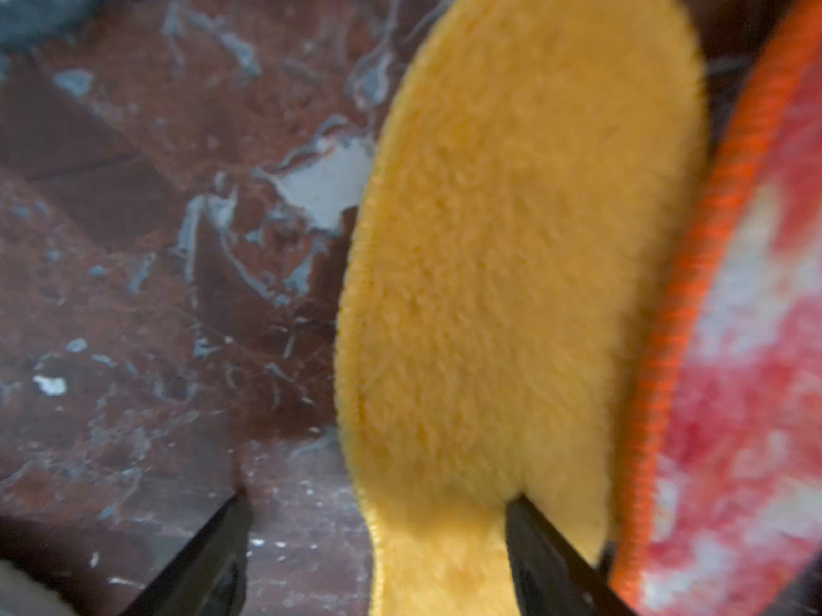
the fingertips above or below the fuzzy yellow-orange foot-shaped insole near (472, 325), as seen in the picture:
below
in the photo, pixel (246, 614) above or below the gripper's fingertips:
below
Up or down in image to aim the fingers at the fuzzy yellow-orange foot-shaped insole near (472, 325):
up
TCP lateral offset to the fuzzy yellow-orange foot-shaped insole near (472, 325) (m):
0.020 right
